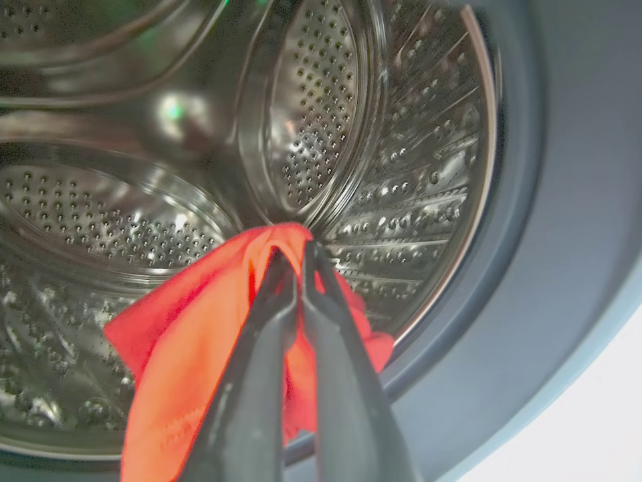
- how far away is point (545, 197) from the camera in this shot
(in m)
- About 0.186 metres.
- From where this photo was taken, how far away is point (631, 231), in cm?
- Somewhere near 14.4 centimetres.
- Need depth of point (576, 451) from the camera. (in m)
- The camera is 0.243 metres from point (576, 451).
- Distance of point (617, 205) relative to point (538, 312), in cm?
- Estimated: 7.9 centimetres.
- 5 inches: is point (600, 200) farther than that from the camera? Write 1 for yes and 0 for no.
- 1
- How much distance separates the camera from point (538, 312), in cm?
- That's 20.0 centimetres.
